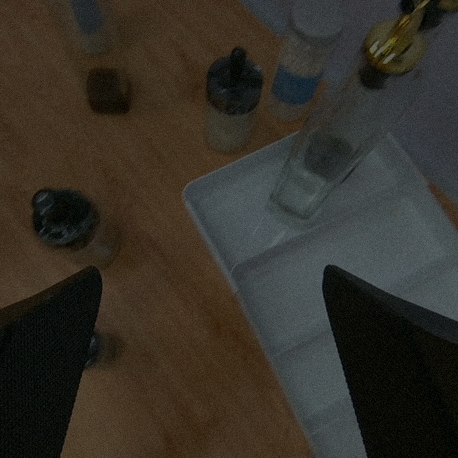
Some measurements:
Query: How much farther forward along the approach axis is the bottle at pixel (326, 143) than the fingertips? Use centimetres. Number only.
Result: 16.4
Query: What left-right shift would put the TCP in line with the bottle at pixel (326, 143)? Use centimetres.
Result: right by 9.1
